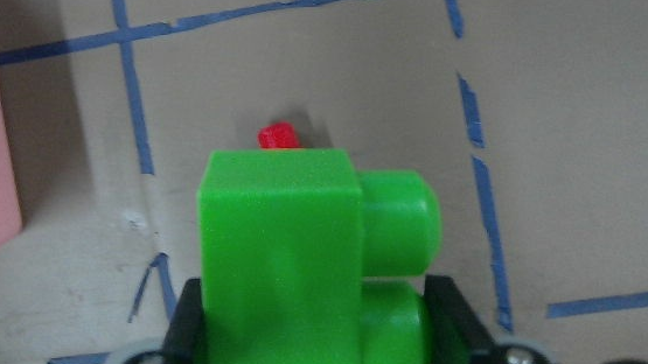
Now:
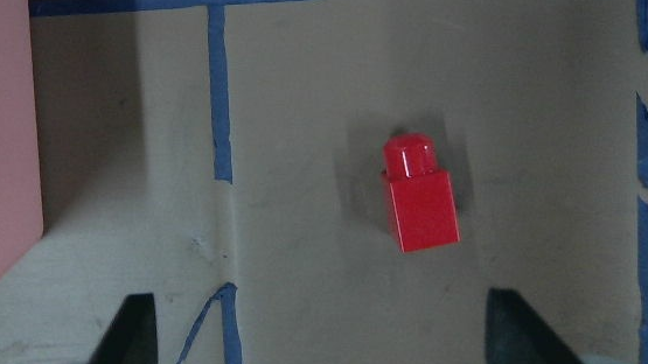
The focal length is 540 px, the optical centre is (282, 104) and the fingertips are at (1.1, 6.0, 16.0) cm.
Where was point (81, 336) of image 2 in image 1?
[59, 304]
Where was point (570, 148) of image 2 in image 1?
[410, 121]
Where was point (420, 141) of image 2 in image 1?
[281, 127]
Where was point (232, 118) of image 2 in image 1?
[148, 125]
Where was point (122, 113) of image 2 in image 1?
[68, 130]
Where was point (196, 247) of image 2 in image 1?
[134, 228]
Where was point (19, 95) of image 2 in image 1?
out of view
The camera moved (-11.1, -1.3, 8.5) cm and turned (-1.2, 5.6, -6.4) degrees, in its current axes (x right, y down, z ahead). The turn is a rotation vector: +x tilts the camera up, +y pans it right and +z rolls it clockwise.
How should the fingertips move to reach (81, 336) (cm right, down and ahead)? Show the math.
In image 1: (59, 304)
Lens distortion: small
With the camera's turn undone = (59, 304) rotated by (1.2, -5.6, 6.4) degrees = (-25, 271)
Parallax in x = -25 − 81 = -106 px
Pixels from centre = -25 − 282 = -307 px
Depth = (focal length × move right − pixels from centre × move ahead) / parallax = (540 × (-11.1) − (-307) × 8.5) / (-106) = (-5994 − (-2609.5)) / (-106) = -3384.5 / (-106) = 31.9 cm
Right of the camera = (x − centre x) × depth / focal length = (81 − 282) × 31.9 / 540 = -11.9 cm
Down from the camera = (y − centre y) × depth / focal length = (336 − 104) × 31.9 / 540 = 13.7 cm
Offset = (right, down, depth) − fingertips = (-11.9, 13.7, 31.9) − (1.1, 6.0, 16.0) = (-13.0, 7.7, 15.9) cm
Between the fingers? no
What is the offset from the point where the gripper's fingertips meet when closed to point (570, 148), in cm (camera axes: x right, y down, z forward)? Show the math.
In image 1: (410, 121)
Lens distortion: small
With the camera's turn undone = (410, 121) rotated by (1.2, -5.6, 6.4) degrees = (353, 120)
Parallax in x = 353 − 570 = -217 px
Pixels from centre = 353 − 282 = 71 px
Depth = (focal length × move right − pixels from centre × move ahead) / parallax = (540 × (-11.1) − 71 × 8.5) / (-217) = (-5994 − 603.5) / (-217) = -6597.5 / (-217) = 30.4 cm
Right of the camera = (x − centre x) × depth / focal length = (570 − 282) × 30.4 / 540 = 16.2 cm
Down from the camera = (y − centre y) × depth / focal length = (148 − 104) × 30.4 / 540 = 2.5 cm
Offset = (right, down, depth) − fingertips = (16.2, 2.5, 30.4) − (1.1, 6.0, 16.0) = (15.1, -3.5, 14.4) cm
Between the fingers? no
